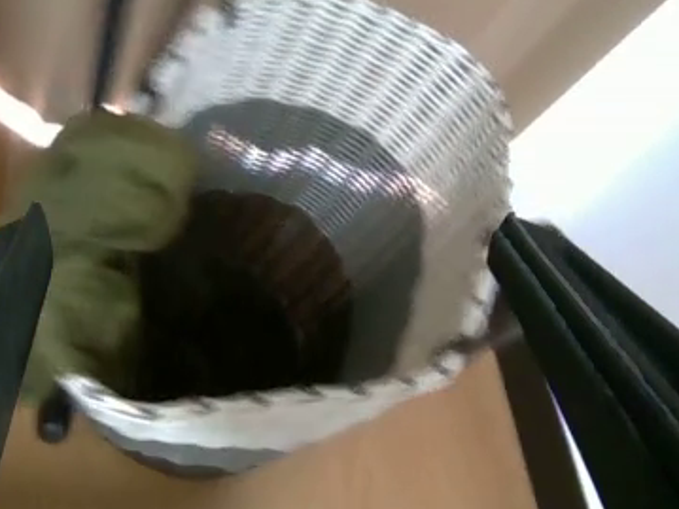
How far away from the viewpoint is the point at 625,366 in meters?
0.120

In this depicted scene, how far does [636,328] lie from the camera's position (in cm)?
12.6

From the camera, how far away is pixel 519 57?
0.747 meters

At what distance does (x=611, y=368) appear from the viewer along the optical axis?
0.121m

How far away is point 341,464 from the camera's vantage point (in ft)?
2.825

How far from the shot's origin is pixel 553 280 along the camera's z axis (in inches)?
5.57

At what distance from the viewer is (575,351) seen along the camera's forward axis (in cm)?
12.9
